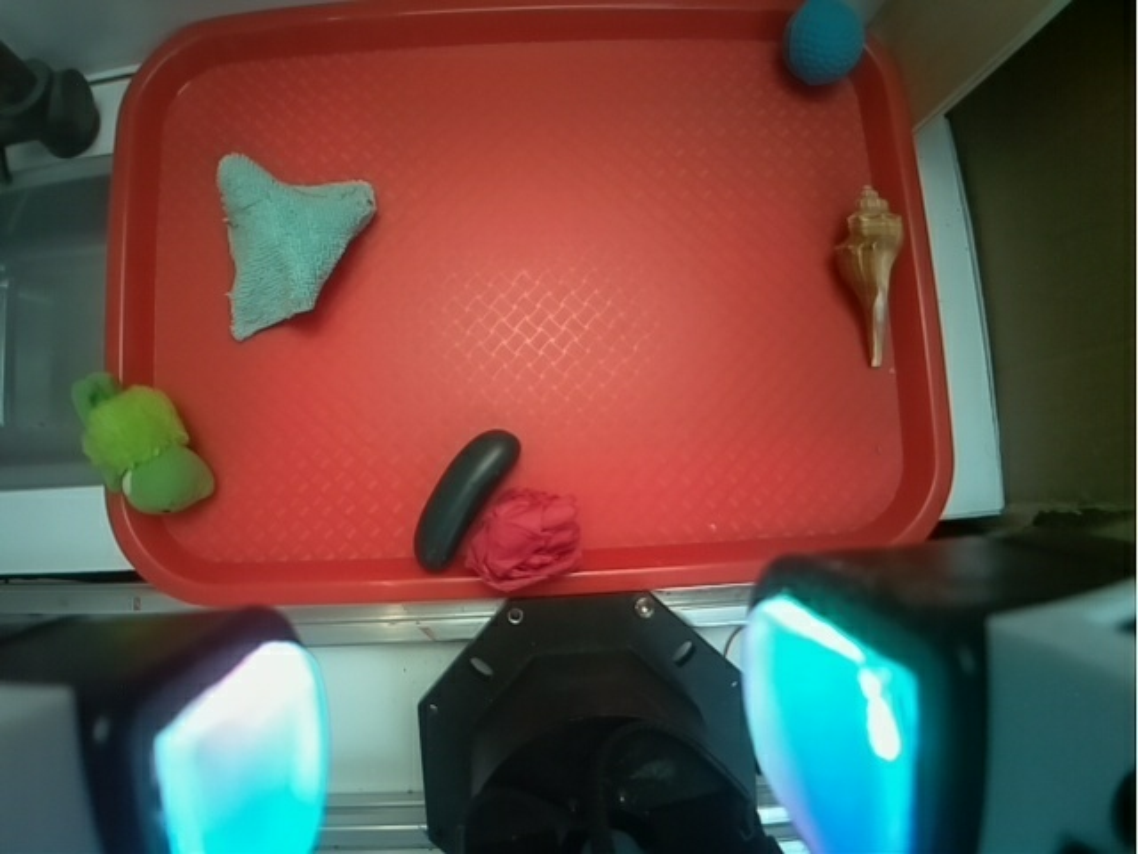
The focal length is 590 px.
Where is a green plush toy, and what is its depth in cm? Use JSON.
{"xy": [143, 447], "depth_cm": 26.7}
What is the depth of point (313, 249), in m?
0.287
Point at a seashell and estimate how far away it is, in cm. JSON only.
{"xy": [873, 264], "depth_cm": 28.1}
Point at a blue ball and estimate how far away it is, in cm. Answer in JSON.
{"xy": [824, 40], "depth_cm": 28.3}
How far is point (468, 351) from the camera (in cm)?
30.3
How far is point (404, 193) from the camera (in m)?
0.308
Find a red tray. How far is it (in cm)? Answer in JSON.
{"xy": [534, 233], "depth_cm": 30.7}
